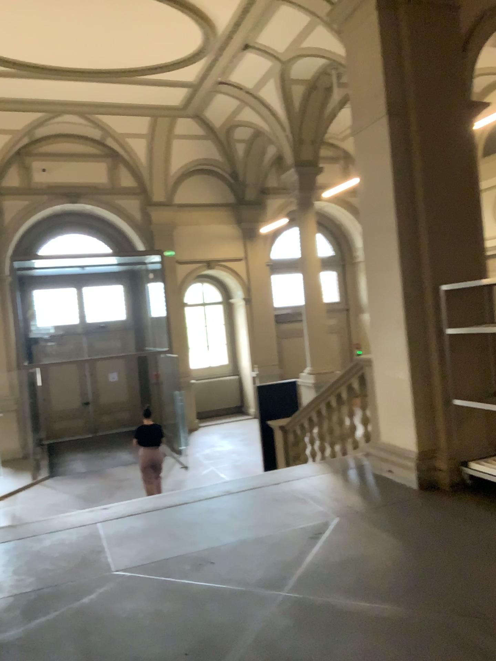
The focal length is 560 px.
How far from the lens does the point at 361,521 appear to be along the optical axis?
13.0 ft

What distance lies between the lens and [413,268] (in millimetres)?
4645

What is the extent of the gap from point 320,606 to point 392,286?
9.28ft

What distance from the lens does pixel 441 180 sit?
4598 millimetres

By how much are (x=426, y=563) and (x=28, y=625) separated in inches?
87.8

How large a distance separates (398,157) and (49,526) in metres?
4.14

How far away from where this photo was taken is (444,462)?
15.3 ft

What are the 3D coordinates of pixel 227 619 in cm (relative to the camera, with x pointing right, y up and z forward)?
(-11, -147, 282)

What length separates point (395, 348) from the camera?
16.4 feet

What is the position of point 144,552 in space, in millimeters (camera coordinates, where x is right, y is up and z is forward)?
(-699, -1501, 3740)

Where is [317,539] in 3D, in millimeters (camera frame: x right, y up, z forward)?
(458, -1406, 3717)

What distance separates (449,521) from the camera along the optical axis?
3836mm

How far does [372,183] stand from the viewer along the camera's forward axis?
4801mm

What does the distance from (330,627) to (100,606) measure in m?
1.28

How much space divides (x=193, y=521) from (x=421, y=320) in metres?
2.44

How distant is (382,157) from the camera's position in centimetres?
473

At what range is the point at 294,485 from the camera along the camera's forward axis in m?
4.93
